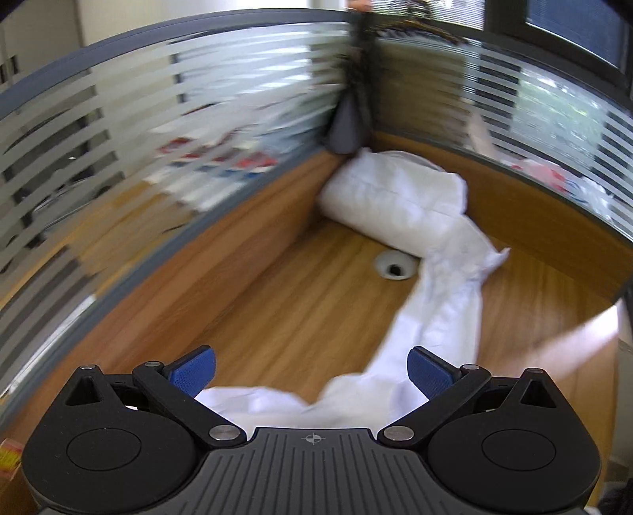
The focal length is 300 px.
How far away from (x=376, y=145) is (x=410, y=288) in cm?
25.0

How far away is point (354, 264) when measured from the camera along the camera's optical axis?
1.212ft

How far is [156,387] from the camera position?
2.59 inches

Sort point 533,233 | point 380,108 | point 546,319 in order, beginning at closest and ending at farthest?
point 546,319 → point 533,233 → point 380,108

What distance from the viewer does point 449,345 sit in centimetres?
27.1

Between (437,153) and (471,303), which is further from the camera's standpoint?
(437,153)

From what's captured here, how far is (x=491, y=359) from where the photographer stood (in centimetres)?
25.8

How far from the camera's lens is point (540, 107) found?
0.309m

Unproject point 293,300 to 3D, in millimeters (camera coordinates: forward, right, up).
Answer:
(335, -29, -39)

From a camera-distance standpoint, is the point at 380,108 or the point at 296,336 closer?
the point at 296,336

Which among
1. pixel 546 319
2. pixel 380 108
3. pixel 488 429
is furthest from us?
pixel 380 108

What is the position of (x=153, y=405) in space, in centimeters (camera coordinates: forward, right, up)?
(6.3, -4.4, -3.7)

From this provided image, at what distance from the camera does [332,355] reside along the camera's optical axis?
28.6 cm

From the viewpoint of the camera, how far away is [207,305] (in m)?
0.322

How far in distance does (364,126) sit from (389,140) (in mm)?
47

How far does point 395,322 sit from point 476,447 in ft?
0.840

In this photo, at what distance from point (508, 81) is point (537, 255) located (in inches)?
10.88

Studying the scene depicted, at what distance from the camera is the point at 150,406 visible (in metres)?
0.065

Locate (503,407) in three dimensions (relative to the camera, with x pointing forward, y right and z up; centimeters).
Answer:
(5.6, 4.5, -3.5)

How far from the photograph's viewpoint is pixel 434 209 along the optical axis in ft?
1.185

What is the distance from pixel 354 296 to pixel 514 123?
0.376 m

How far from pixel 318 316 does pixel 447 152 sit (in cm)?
30.6

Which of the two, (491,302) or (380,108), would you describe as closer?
(491,302)
